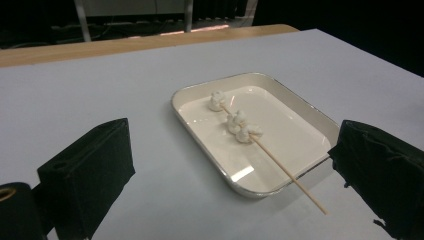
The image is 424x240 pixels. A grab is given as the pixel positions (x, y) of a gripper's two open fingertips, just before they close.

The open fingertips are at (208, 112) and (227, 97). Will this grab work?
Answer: Yes

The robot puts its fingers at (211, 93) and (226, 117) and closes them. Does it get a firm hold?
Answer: No

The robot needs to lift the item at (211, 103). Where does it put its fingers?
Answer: [[199, 103], [236, 106]]

